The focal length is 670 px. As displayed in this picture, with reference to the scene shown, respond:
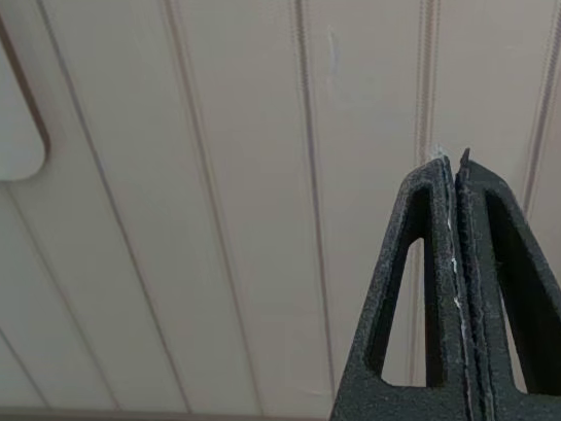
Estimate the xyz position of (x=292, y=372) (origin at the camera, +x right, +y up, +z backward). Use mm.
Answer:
(21, -224, -941)

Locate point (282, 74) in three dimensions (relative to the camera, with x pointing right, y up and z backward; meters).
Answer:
(0.005, 0.126, -0.631)

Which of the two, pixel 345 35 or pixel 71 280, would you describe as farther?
pixel 71 280

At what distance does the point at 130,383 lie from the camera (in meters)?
1.007

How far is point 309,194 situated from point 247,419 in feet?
1.502

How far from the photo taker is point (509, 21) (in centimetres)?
55.4

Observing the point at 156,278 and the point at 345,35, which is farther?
the point at 156,278

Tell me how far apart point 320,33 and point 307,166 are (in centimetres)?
15.1

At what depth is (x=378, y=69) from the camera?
1.999 feet

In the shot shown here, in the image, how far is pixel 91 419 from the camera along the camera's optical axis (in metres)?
1.067

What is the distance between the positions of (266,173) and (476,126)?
0.222m

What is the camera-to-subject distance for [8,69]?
2.171 ft

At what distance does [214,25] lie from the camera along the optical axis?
0.609 m

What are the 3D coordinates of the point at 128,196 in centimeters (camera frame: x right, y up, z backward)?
(-15.9, 1.6, -76.2)

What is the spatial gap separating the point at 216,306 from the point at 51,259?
0.199 meters

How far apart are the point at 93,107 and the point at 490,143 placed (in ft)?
1.278

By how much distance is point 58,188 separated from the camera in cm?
77.0

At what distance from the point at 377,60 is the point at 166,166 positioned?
25.4 cm

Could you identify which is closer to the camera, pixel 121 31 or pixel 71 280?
pixel 121 31

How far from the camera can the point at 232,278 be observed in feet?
2.722

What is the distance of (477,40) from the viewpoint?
1.873 ft
